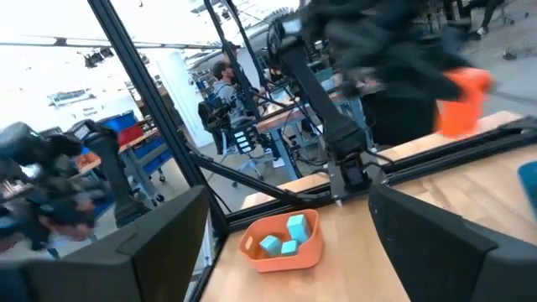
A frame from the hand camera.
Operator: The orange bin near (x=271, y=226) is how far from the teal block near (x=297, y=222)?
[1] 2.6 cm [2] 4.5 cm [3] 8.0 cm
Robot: [3] 8.0 cm
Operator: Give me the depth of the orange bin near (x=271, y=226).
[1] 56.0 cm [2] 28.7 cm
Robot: [1] 56.0 cm
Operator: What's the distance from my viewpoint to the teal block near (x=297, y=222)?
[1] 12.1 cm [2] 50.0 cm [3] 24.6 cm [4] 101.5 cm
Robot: [2] 50.0 cm
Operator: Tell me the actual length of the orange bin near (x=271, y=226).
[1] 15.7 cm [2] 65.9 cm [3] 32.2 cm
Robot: [1] 15.7 cm
